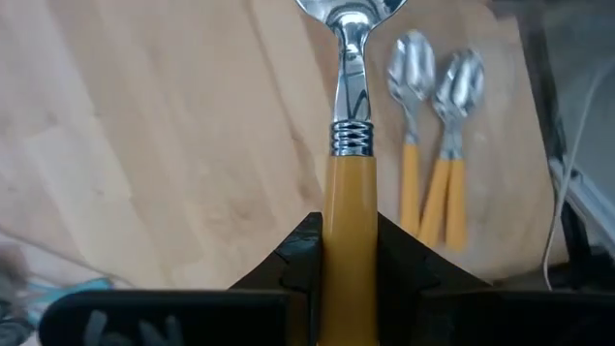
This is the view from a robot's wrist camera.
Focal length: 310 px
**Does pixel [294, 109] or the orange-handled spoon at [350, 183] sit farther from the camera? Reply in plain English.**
The more distant is pixel [294, 109].

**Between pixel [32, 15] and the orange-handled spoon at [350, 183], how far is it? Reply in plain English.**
It's about 40.5 cm.

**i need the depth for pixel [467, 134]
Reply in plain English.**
It's 30.8 cm away.

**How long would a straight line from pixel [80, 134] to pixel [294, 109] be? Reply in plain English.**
Close to 23.4 cm.

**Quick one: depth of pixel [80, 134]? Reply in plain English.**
Roughly 33.8 cm.

